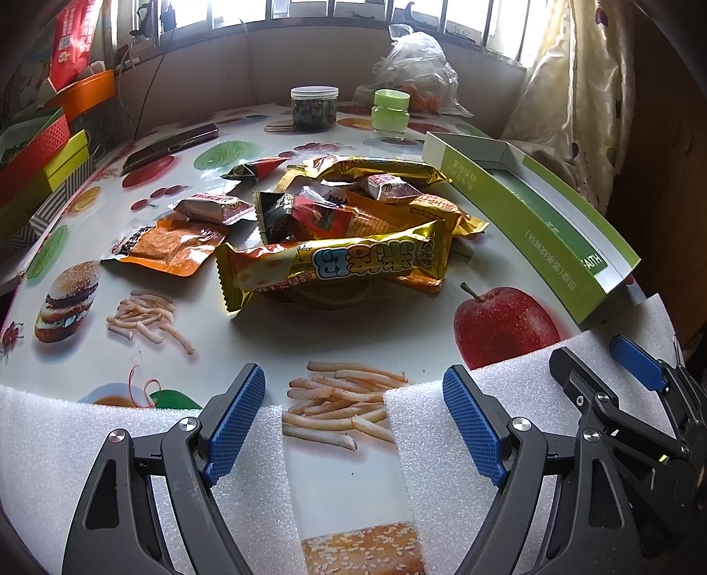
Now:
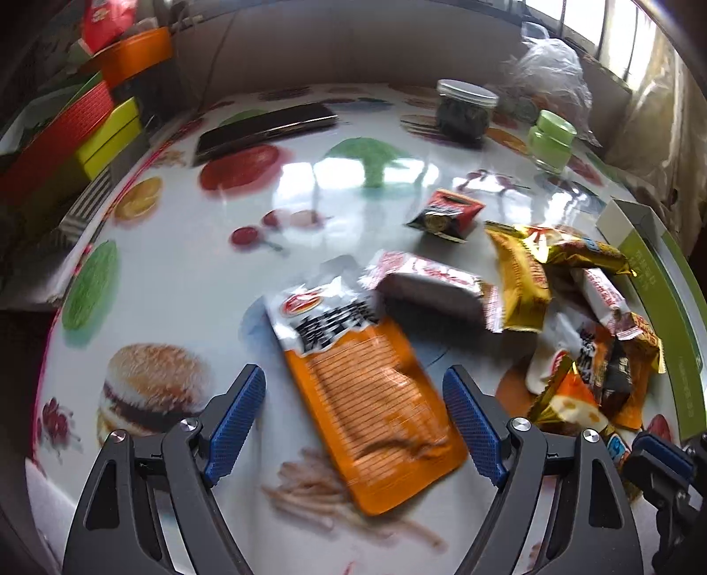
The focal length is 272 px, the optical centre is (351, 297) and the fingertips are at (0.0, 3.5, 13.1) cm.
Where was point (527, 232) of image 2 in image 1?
[313, 163]
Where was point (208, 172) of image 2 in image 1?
[129, 178]
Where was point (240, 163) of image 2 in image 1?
[149, 170]
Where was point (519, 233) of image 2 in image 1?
[304, 165]
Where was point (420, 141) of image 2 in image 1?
[272, 135]
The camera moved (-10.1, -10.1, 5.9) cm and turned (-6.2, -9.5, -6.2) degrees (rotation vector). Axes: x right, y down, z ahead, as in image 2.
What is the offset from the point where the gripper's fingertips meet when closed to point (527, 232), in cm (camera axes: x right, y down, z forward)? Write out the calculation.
In image 1: (313, 163)
Lens distortion: too large to triangulate
Depth ≈ 15.1 cm
Right of the camera ≈ 11.8 cm
Down from the camera ≈ -4.3 cm
From the fingertips = (right, down, depth) − fingertips = (11.8, -4.3, 15.1) − (0.0, 3.5, 13.1) = (11.8, -7.8, 2.0) cm
Would closing now pinch that exact spot? no
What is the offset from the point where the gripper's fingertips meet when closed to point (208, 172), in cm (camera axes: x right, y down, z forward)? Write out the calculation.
In image 1: (129, 178)
Lens distortion: too large to triangulate
Depth ≈ 21.6 cm
Right of the camera ≈ -13.8 cm
Down from the camera ≈ -12.1 cm
From the fingertips = (right, down, depth) − fingertips = (-13.8, -12.1, 21.6) − (0.0, 3.5, 13.1) = (-13.8, -15.6, 8.5) cm
Would closing now pinch that exact spot? no
